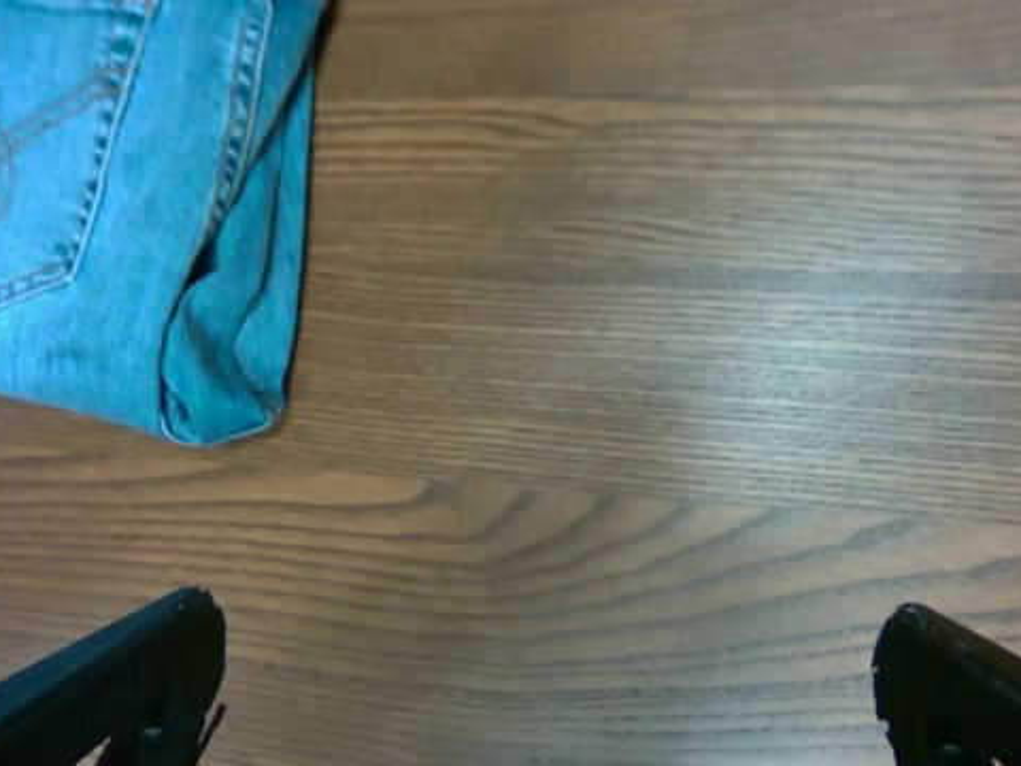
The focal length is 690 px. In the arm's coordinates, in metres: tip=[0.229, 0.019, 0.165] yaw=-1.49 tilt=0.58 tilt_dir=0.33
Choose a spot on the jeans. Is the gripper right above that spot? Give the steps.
Jeans: at (92, 124)
Where the gripper would land: (621, 518)
Offset right in the image ≈ -0.206 m
Offset up in the image ≈ 0.150 m
Image right, in the arm's axes = (cos(yaw), sin(yaw)) = (cos(-1.49), sin(-1.49)) = (0.081, -0.997)
Image up, in the arm's axes = (-sin(yaw), cos(yaw)) = (0.997, 0.081)
Move = offset right · image right + offset up · image up = -0.206 · (0.081, -0.997) + 0.150 · (0.997, 0.081) = (0.133, 0.218) m
Goal = tip + move = (0.229, 0.019) + (0.133, 0.218) = (0.362, 0.237) m
Distance to move = √(0.133² + 0.218²) = 0.255 m
Lined up (within 0.02 m)? 0.255 ≥ 0.02, so no
